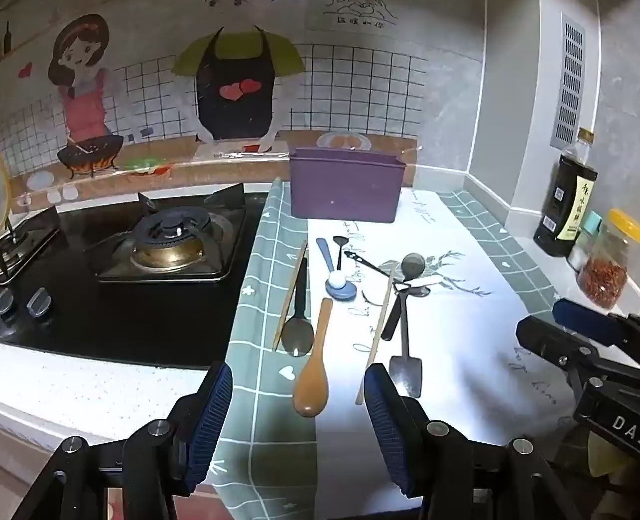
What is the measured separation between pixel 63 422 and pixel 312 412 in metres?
0.24

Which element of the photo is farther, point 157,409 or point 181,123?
point 181,123

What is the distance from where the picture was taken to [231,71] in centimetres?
52.8

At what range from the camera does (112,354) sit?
9.97 inches

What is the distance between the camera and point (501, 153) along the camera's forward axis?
21.17 inches

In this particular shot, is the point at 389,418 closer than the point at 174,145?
Yes

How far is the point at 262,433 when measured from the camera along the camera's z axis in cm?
20.8

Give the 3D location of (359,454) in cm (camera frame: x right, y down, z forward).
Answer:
(3.2, 14.4, 19.6)

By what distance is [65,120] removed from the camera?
1.665ft

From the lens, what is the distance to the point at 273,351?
280 mm

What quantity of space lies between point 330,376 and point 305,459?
86mm

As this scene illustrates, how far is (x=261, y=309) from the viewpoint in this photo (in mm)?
319

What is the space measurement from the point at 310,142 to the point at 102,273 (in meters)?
0.48

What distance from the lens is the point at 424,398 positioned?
0.800 feet

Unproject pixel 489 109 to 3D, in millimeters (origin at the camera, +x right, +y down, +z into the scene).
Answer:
(385, -346, 554)

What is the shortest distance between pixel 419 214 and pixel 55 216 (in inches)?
30.07

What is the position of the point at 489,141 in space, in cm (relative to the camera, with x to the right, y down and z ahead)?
(38.1, -27.1, 57.7)

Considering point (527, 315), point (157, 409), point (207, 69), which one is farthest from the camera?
point (207, 69)

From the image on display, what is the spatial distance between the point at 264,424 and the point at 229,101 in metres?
0.60

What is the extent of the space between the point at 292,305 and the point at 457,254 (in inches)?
11.22

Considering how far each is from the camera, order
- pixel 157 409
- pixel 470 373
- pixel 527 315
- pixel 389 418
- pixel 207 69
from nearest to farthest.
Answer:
pixel 389 418
pixel 157 409
pixel 470 373
pixel 527 315
pixel 207 69

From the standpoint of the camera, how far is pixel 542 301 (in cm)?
36.5

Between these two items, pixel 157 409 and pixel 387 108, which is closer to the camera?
pixel 157 409
